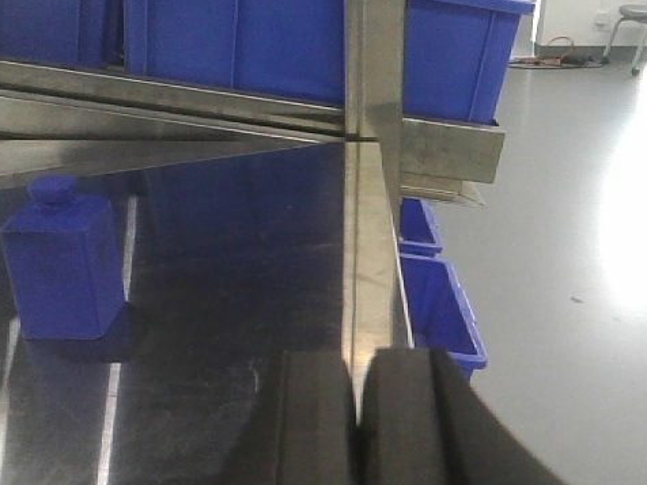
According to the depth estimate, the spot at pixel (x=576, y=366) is 153 cm from the camera.
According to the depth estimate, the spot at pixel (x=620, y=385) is 147 cm from the camera.
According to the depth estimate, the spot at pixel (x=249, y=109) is 77 cm from the camera.
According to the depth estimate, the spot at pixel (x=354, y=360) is 37 cm from the camera.
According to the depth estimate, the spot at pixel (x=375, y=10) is 68 cm from the camera.
